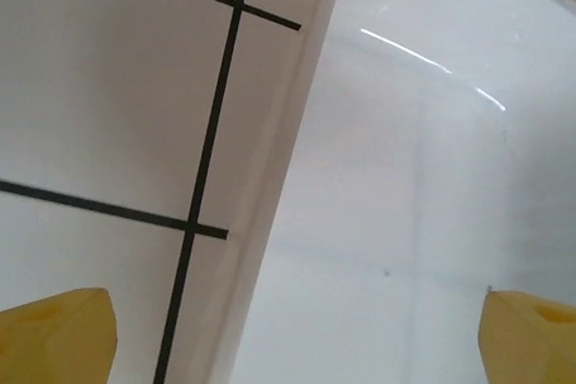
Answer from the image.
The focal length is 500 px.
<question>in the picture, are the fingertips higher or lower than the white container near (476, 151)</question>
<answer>lower</answer>
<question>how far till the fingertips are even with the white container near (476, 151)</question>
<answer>~15.7 cm</answer>
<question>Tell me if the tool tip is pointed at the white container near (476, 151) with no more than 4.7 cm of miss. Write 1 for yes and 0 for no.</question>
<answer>0</answer>
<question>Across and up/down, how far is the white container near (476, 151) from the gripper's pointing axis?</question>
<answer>right: 9.3 cm, down: 5.0 cm</answer>
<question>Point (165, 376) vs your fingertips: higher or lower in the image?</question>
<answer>lower</answer>
